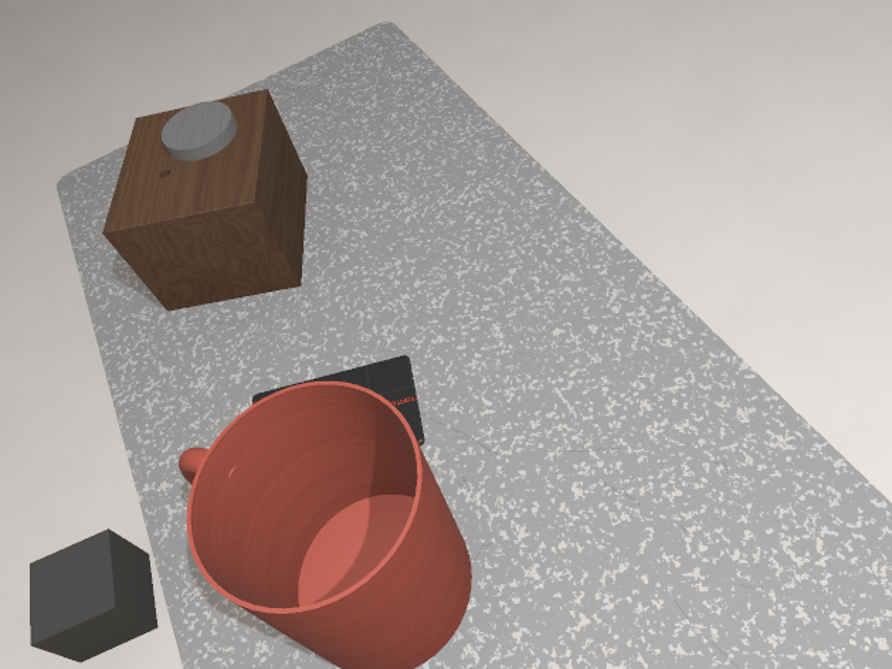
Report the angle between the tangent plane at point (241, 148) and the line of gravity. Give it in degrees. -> 90
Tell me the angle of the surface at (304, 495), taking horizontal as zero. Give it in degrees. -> 90
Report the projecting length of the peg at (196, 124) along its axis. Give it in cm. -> 0.8
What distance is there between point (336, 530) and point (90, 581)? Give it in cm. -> 10.2
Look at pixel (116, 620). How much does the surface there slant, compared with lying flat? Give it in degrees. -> 90
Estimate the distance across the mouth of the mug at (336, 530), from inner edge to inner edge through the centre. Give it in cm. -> 7.5
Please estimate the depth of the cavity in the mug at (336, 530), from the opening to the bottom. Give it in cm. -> 9.6
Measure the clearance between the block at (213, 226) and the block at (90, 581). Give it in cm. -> 14.9
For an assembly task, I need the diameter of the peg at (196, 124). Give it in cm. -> 4.1
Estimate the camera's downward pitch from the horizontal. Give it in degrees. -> 53
